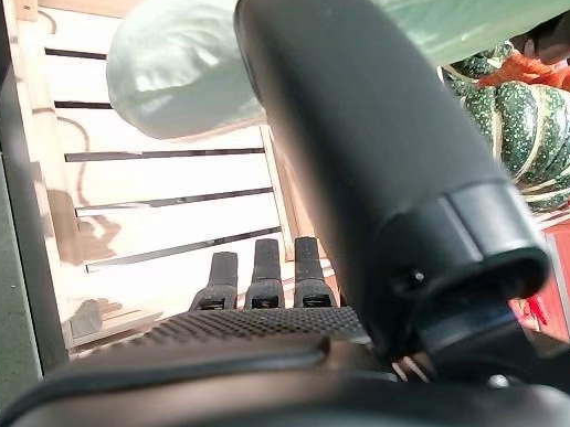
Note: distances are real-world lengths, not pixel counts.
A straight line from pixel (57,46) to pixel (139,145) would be 0.156 meters long.
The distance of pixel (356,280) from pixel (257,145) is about 0.558 meters.
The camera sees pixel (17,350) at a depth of 0.654 meters.
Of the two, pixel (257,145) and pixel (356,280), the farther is pixel (257,145).
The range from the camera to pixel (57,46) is 0.455 meters.
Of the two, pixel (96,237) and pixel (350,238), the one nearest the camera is pixel (350,238).
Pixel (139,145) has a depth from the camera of 0.488 meters.
